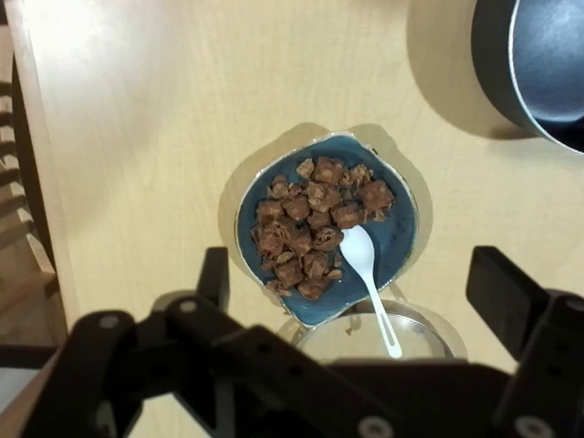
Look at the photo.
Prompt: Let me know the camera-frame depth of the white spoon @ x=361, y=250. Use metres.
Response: about 0.475 m

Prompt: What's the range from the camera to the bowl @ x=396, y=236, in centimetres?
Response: about 47.2 cm

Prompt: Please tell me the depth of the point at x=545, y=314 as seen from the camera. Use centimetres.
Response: about 11.7 cm

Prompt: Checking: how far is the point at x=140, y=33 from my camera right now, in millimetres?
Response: about 415 mm

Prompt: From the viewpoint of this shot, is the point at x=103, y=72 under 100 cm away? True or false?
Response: true

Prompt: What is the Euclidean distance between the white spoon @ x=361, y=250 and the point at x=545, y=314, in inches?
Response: about 14.1 in

